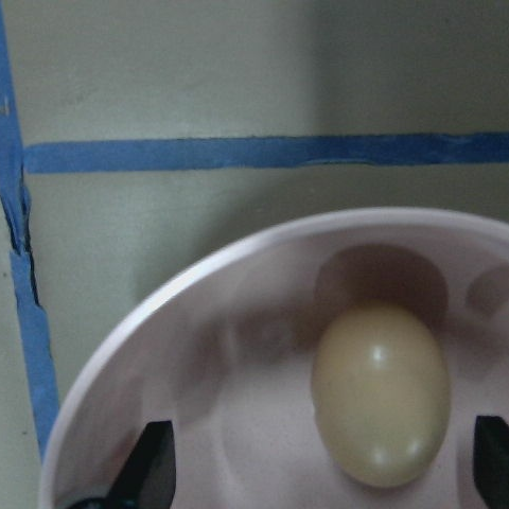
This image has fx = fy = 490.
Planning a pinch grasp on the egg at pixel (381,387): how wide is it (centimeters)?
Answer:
4.0
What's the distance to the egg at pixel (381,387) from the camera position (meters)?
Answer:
0.138
